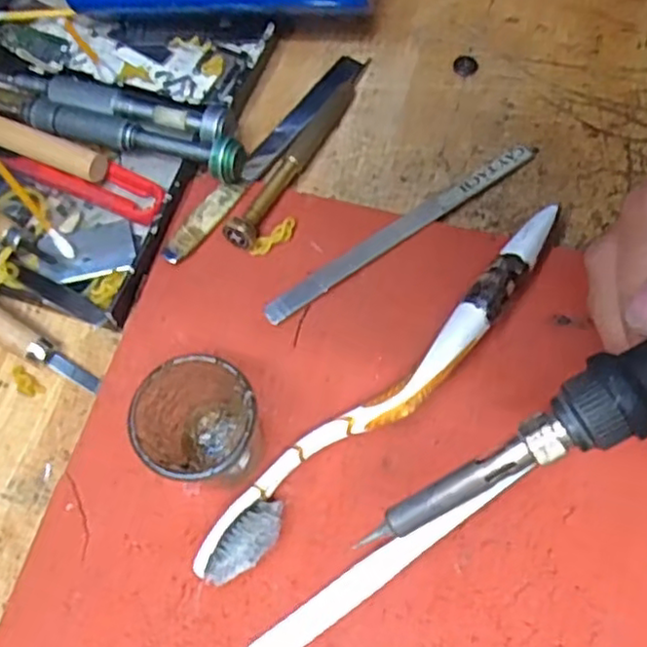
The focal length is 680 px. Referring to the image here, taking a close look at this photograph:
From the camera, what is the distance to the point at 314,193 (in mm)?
284

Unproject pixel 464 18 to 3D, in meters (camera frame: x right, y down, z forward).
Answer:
(0.065, -0.140, 0.313)

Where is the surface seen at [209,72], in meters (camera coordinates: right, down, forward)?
(-0.051, -0.112, 0.305)

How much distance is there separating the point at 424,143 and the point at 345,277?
74 millimetres

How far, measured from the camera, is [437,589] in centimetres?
22.0

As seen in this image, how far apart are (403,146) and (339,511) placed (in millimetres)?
153

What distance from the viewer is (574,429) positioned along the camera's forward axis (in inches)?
6.70

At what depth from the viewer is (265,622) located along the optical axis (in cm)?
21.9

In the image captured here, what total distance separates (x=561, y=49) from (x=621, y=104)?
3.8 cm

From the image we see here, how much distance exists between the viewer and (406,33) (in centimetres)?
31.3

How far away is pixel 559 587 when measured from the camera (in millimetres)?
218

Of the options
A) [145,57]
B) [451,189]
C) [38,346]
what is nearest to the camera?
[38,346]

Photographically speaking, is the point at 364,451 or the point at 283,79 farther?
the point at 283,79

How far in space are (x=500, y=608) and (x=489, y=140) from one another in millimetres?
183

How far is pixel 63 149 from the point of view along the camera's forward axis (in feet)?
0.896

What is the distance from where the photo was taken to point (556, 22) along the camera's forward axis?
0.307 m

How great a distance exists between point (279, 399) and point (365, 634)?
0.082 meters

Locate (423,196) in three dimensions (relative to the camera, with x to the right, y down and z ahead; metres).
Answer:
(0.041, -0.052, 0.282)

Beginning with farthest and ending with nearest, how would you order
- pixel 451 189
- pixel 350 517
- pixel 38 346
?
pixel 451 189, pixel 38 346, pixel 350 517

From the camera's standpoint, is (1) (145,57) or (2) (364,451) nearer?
(2) (364,451)

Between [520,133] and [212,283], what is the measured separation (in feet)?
0.474

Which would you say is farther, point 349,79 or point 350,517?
point 349,79

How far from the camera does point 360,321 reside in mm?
255
